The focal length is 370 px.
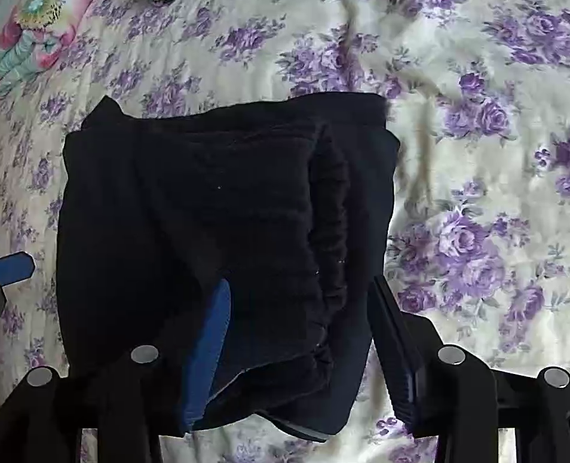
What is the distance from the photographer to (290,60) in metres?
0.252

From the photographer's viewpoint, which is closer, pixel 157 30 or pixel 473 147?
pixel 473 147

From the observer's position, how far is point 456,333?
0.167 m

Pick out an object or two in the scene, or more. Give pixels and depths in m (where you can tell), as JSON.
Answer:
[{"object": "bed", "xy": [567, 36], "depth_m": 0.162}, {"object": "floral pillow", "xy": [50, 6], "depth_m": 0.388}, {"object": "pants", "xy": [208, 239]}]

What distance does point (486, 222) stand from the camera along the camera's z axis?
6.82 inches

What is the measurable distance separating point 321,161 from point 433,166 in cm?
6.8

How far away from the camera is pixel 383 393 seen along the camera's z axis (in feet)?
0.574

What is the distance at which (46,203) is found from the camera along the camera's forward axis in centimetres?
36.6

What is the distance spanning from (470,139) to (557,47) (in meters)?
0.095

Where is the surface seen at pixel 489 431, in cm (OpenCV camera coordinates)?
(3.6, 3.8, 5.2)

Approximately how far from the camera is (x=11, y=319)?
355mm

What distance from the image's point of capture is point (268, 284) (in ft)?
0.527

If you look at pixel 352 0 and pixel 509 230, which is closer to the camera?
pixel 509 230

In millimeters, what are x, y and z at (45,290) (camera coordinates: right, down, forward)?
(-259, 71, 333)

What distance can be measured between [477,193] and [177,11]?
0.358 metres

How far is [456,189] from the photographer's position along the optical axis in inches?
7.25

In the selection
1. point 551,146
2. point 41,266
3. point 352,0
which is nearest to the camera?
point 551,146

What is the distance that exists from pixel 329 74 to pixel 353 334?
171 millimetres
